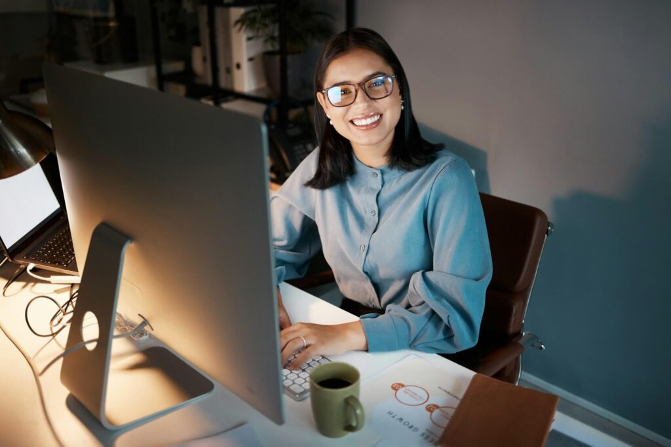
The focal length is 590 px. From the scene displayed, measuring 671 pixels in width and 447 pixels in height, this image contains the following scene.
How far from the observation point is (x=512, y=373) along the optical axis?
1492 millimetres

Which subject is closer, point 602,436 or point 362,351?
point 362,351

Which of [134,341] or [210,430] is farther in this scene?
[134,341]

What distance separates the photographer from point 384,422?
0.96 meters

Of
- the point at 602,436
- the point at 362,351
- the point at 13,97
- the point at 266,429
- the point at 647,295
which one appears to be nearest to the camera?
the point at 266,429

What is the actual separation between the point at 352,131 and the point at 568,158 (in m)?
0.93

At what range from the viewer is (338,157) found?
1492mm

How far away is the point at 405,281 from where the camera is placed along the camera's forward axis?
1.41 m

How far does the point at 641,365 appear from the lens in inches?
78.2

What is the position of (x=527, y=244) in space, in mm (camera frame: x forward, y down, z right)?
(1470, 52, 474)

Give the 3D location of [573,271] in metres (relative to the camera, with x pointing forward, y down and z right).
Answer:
(2.06, 0.17, 0.82)

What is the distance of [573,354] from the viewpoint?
7.04 ft

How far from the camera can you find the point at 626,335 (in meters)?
1.99

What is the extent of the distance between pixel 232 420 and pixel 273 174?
4.94ft

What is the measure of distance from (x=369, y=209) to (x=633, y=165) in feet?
3.08

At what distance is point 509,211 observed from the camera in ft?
4.97

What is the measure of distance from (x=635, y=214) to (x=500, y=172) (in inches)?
18.5

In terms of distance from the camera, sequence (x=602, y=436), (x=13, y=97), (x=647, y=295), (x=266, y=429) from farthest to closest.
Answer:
(x=13, y=97) → (x=647, y=295) → (x=602, y=436) → (x=266, y=429)

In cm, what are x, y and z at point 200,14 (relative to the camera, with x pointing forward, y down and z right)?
(264, -93, -60)

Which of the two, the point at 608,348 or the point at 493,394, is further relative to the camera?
the point at 608,348

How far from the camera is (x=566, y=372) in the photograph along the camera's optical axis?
2197 mm

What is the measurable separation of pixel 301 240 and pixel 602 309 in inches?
43.8

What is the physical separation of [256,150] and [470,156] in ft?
5.50
